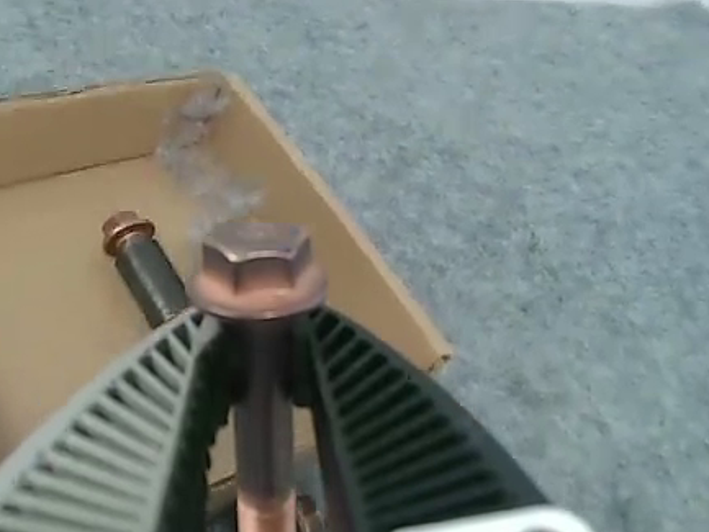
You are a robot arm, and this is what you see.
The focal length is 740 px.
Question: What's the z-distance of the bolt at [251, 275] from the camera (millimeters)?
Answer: Depth: 104 millimeters.

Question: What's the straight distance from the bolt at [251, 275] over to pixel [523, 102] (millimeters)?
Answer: Looks like 379 millimeters.

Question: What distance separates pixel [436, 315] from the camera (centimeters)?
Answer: The depth is 31.3 centimeters.

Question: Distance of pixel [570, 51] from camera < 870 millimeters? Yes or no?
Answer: yes

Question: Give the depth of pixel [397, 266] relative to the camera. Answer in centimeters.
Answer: Around 32.3 centimeters.

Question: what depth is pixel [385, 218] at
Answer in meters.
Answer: 0.342 meters.

